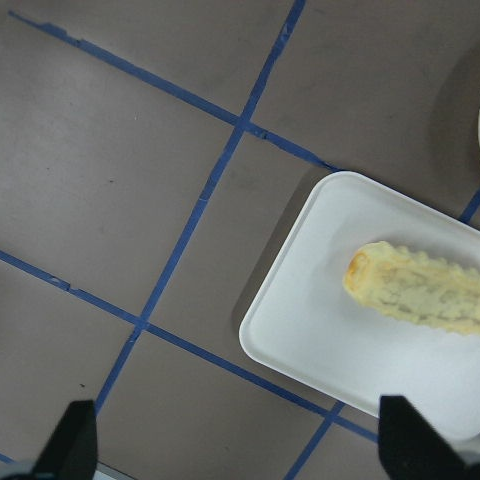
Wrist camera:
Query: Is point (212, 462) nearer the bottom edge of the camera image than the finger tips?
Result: Yep.
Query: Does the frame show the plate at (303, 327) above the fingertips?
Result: Yep.
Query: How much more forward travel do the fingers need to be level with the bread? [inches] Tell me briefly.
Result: Approx. 10.6 inches.
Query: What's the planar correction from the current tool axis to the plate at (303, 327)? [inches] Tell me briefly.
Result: Move 3.8 inches right and 2.8 inches down.
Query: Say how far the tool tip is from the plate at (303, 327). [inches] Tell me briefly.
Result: Around 13.7 inches to the plate at (303, 327).
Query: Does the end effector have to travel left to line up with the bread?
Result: nope
